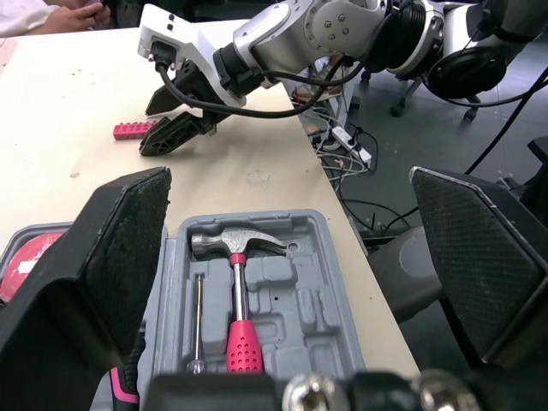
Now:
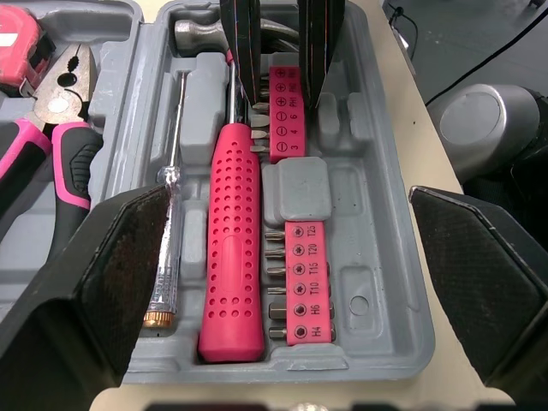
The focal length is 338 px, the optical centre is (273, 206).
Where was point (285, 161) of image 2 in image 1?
[279, 351]
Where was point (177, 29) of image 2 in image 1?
[193, 241]
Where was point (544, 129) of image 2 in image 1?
hidden
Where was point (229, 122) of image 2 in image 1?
[236, 319]
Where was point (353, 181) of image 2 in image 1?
[329, 355]
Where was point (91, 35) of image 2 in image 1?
hidden
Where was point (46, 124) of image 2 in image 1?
hidden
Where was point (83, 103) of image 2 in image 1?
hidden
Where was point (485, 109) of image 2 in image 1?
hidden
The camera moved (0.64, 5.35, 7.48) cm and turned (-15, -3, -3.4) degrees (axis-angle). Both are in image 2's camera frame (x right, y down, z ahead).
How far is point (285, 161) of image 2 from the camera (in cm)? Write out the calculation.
Same point in image 1: (279, 351)
Lens distortion: small
Without the rotation = (279, 351) rotated by (15, 3, 3.4) degrees = (290, 256)
Disparity in y = 256 − 161 = 95 px
Pixels from centre = 256 − 206 = 50 px
Depth = (focal length × move down − pixels from centre × move ahead) / disparity = (338 × 5.35 − 50 × 7.48) / 95 = (1808.3 − 374) / 95 = 1434.3 / 95 = 15.1 cm
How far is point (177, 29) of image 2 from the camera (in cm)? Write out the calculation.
Same point in image 1: (193, 241)
Lens distortion: small
Without the rotation = (193, 241) rotated by (15, 3, 3.4) degrees = (212, 148)
Disparity in y = 148 − 29 = 119 px
Pixels from centre = 148 − 206 = -58 px
Depth = (focal length × move down − pixels from centre × move ahead) / disparity = (338 × 5.35 − (-58) × 7.48) / 119 = (1808.3 − (-433.84)) / 119 = 2242.14 / 119 = 18.8 cm
